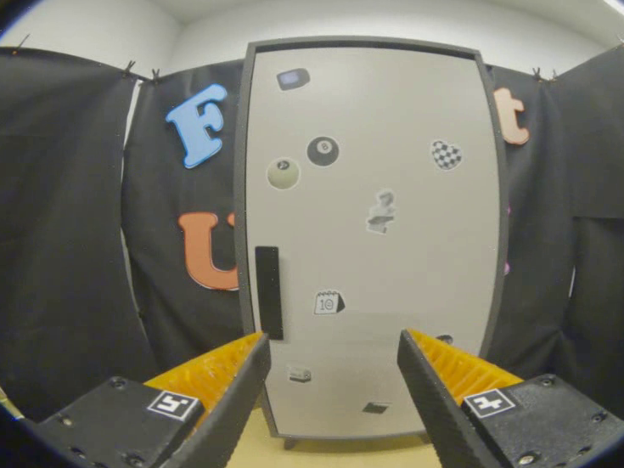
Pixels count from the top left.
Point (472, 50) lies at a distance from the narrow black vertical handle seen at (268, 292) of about 0.550 m.
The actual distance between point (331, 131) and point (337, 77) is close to 0.101 m.
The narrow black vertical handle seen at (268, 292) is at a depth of 0.360 m.
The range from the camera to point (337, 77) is 0.340 m.
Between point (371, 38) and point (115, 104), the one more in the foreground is point (371, 38).
